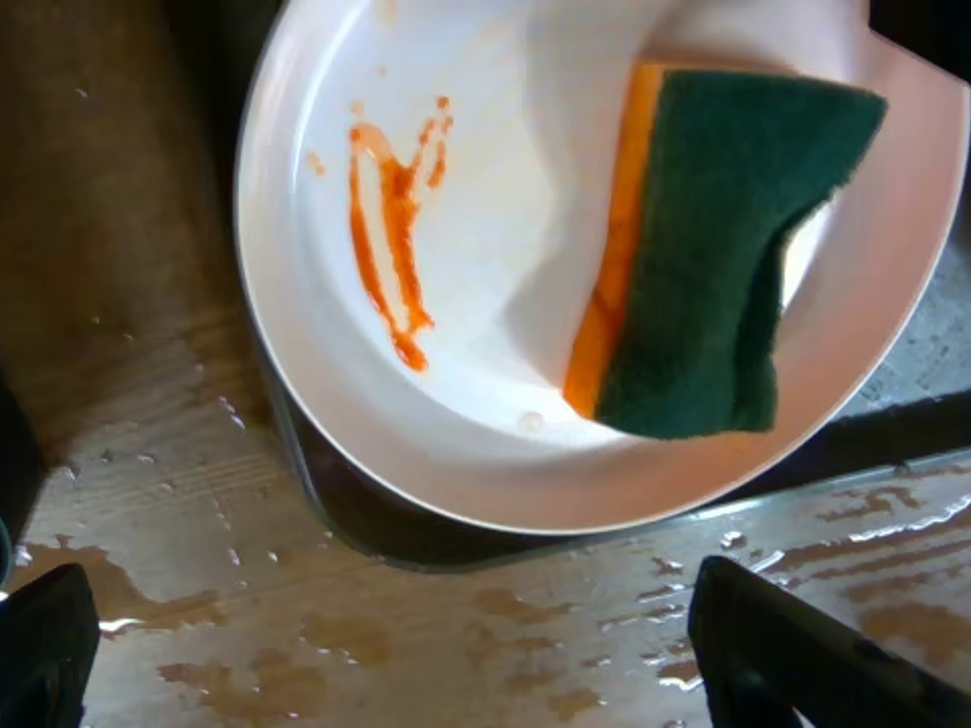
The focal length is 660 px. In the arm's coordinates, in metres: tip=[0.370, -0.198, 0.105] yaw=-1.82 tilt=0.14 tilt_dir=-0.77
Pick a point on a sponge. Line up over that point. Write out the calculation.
Sponge: at (721, 251)
Spot straight below the gripper: (369, 355)
Offset right in the picture ~ 0.091 m
Offset up in the picture ~ 0.037 m
Picture right, in the arm's axes = (cos(yaw), sin(yaw)) = (cos(-1.82), sin(-1.82)) = (-0.247, -0.969)
Picture up, in the arm's axes = (-sin(yaw), cos(yaw)) = (0.969, -0.247)
Move = offset right * picture right + offset up * picture up = 0.091 * (-0.247, -0.969) + 0.037 * (0.969, -0.247) = (0.013, -0.097) m
New position = tip + move = (0.370, -0.198) + (0.013, -0.097) = (0.383, -0.295) m
Distance to move = sqrt(0.013**2 + (-0.097)**2) = 0.098 m
Lined up already (within 0.02 m)? 0.098 >= 0.02, so no
